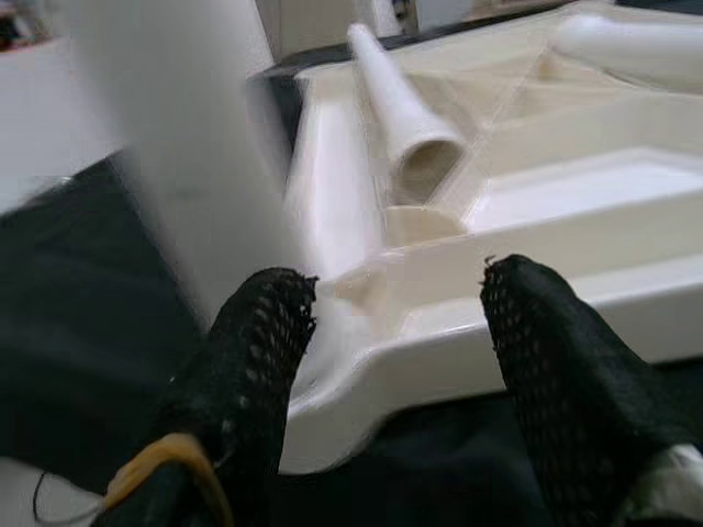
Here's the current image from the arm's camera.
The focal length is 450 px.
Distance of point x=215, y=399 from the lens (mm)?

59 mm.

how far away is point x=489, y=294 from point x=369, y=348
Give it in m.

0.045 m.

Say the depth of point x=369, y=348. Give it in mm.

129 mm.

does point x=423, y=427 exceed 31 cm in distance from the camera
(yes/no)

No.

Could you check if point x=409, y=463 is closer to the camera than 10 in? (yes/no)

Yes.

